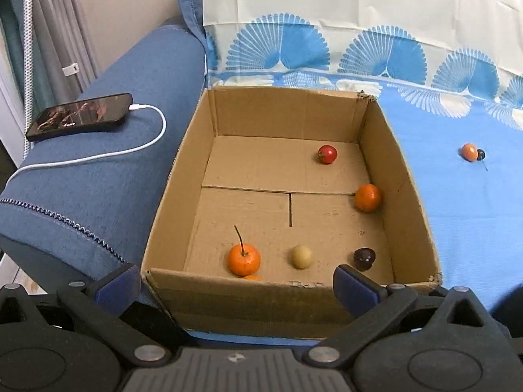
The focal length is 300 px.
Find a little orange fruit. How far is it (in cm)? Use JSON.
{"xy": [369, 196], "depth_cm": 38.5}
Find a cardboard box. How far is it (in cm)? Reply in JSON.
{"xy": [247, 167], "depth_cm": 48.0}
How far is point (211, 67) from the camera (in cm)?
73.3
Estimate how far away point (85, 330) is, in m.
0.070
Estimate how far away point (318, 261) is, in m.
0.359
